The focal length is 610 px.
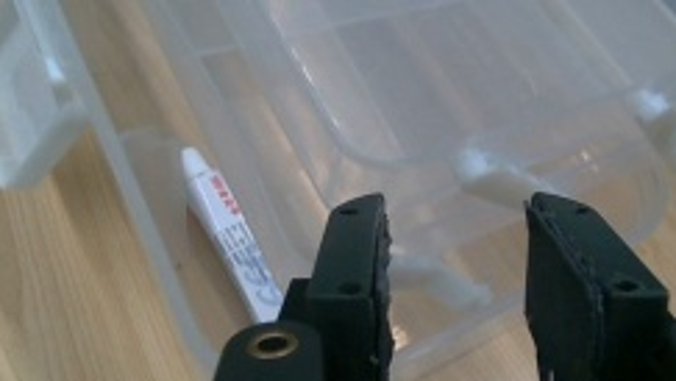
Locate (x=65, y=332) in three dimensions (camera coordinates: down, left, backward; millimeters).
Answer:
(58, 110, -258)

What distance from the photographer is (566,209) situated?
0.317 ft

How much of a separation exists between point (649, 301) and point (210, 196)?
229 mm

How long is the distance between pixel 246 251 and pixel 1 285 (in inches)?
3.90

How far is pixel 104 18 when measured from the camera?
0.353 metres

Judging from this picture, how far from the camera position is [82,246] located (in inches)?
10.99

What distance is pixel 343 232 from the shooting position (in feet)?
0.308

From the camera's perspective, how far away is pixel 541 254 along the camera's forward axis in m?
0.092

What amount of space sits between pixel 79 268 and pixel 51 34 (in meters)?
0.105

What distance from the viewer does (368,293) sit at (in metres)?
0.076

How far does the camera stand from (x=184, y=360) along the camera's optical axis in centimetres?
25.9

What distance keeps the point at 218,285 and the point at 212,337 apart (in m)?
0.024

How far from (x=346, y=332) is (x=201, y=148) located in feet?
0.833

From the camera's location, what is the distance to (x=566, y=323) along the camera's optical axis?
0.081m

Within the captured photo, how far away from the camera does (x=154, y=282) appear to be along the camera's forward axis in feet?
0.904

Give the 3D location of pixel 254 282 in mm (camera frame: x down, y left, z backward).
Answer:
(39, 35, -264)

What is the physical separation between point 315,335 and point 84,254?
0.232 metres

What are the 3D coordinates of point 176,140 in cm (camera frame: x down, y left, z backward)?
(-2.5, 8.0, -31.6)
